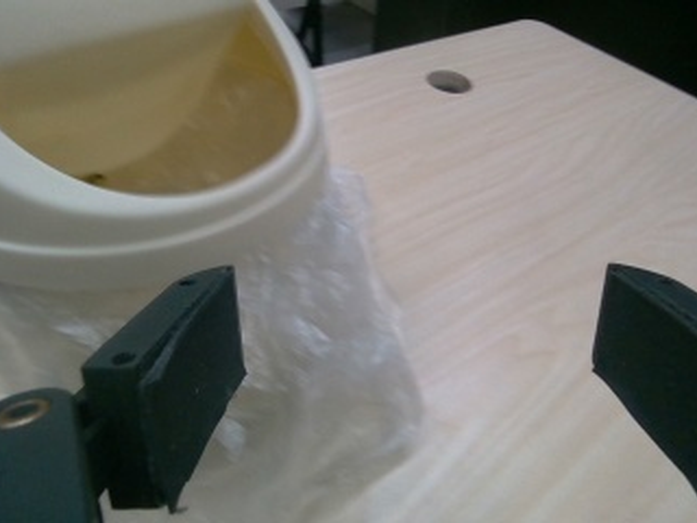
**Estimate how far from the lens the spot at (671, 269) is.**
Looks like 33.6 centimetres.

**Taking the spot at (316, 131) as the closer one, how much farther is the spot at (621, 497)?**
About 6.0 centimetres further away.

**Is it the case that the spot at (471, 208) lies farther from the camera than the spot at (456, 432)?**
Yes.

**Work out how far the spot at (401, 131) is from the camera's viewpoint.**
Somewhere near 42.3 centimetres.

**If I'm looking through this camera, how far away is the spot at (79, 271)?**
The camera is 13.1 centimetres from the spot at (79, 271).

